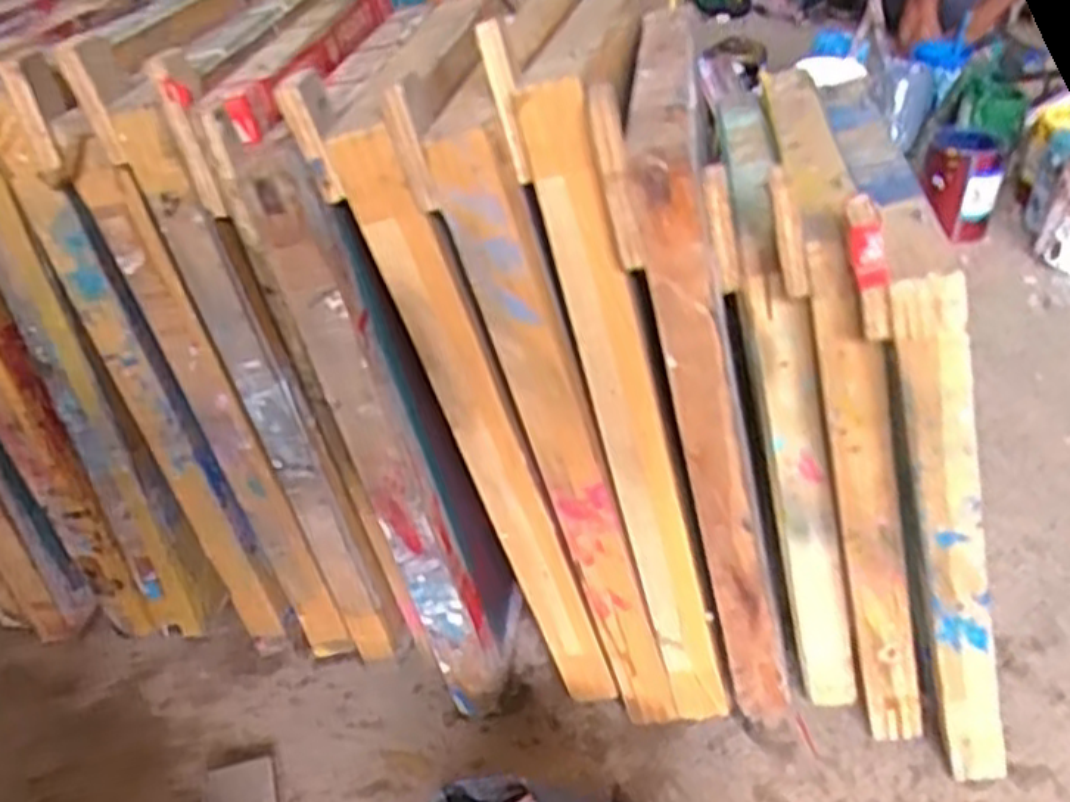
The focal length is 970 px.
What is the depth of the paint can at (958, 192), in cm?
136.4
